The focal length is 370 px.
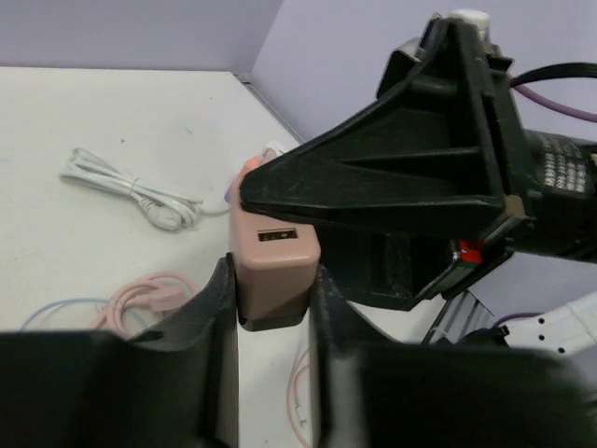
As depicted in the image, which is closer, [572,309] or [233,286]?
[233,286]

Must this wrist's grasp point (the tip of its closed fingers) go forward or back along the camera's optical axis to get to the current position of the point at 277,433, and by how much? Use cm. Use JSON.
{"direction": "forward", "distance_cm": 24.3}

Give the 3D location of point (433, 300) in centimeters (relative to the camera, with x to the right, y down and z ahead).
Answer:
(26.1, 14.1, 69.7)

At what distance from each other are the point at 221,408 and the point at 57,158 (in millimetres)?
520

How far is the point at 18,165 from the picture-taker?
43.5 cm

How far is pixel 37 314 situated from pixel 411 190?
378 millimetres

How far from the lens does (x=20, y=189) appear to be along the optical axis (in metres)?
0.417

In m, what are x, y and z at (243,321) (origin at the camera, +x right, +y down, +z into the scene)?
(-0.012, 0.022, 0.086)

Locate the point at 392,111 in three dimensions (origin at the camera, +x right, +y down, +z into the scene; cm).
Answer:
(3.7, -4.4, 14.0)

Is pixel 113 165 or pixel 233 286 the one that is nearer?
pixel 233 286

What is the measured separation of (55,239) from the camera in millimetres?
402

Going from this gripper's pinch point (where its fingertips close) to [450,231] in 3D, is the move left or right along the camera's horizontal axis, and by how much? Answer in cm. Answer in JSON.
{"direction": "right", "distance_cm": 5.5}

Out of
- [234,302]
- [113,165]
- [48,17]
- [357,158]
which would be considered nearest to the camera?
[234,302]

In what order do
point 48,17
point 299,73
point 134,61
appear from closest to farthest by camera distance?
point 48,17 < point 134,61 < point 299,73

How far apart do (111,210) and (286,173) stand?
41.1 cm

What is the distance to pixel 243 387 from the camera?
0.267 feet

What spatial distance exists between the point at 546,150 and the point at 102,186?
1.526 feet

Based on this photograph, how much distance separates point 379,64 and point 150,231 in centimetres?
54.9

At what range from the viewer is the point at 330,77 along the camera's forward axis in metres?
0.798

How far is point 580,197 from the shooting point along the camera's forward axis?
0.476ft

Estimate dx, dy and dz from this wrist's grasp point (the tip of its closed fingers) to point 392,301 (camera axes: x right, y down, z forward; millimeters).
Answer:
(49, 16, 17)

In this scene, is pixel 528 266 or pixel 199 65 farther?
pixel 199 65

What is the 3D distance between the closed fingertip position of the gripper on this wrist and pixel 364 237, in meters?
0.048

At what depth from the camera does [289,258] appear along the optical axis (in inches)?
4.38

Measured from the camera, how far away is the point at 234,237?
0.386 feet

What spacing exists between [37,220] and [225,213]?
0.779 ft

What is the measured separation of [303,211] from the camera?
0.384ft
